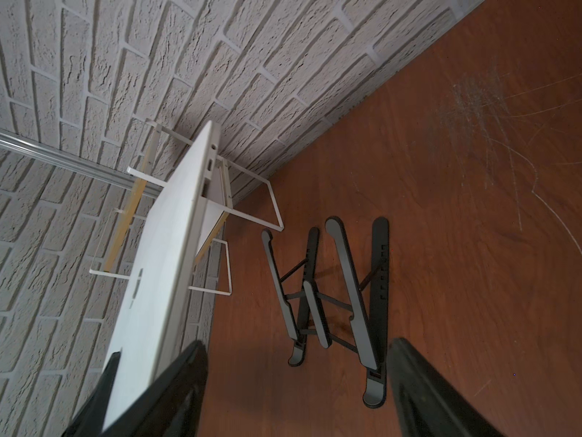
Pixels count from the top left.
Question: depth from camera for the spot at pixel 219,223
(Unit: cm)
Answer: 58.9 centimeters.

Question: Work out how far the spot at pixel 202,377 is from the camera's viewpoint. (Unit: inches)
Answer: 3.4 inches.

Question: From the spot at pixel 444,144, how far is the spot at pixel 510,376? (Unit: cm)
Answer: 29.1 centimeters.

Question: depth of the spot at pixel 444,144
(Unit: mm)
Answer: 375 millimeters.

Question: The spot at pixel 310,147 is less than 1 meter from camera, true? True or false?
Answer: True.

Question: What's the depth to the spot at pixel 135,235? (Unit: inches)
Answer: 32.9 inches.

